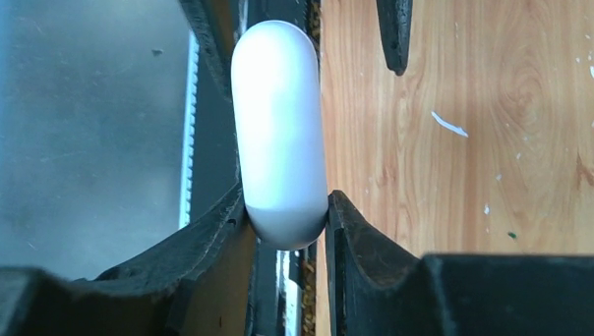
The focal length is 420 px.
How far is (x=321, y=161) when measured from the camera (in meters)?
0.114

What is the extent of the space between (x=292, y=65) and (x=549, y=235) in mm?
277

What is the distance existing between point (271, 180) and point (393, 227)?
254 millimetres

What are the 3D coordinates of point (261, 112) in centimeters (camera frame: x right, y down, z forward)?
(-0.9, -1.4, 10.8)

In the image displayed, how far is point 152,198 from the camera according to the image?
1.444 feet

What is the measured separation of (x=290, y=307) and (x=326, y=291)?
0.037 meters

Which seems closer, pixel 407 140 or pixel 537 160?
pixel 537 160

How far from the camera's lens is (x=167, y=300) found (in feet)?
0.220

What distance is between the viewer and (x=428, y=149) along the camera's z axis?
0.337 m

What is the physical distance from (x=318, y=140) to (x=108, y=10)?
46.6cm

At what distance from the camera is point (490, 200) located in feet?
1.043

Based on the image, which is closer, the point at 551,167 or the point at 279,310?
the point at 551,167

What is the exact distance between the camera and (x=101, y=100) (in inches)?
18.73

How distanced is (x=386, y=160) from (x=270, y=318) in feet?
0.574

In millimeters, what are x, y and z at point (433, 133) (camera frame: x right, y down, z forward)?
(110, -28, 336)

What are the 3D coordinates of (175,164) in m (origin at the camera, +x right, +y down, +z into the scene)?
(-0.123, -0.004, 0.431)

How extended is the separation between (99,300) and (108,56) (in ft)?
1.616

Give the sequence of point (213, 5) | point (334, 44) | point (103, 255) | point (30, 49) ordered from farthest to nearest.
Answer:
point (30, 49), point (103, 255), point (334, 44), point (213, 5)

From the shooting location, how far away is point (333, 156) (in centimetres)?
36.8

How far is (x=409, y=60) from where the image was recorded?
346 mm

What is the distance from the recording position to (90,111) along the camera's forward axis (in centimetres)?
48.1

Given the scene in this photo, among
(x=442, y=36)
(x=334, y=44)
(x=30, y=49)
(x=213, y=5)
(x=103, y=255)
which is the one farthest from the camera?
(x=30, y=49)
